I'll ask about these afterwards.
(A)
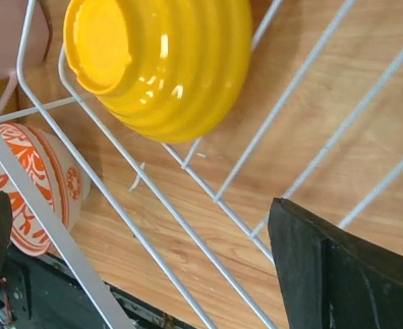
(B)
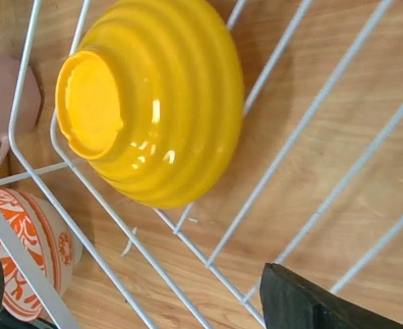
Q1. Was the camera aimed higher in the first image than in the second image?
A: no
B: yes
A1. A

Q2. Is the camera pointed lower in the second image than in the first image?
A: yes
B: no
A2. B

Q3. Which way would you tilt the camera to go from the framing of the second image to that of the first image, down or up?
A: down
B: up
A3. A

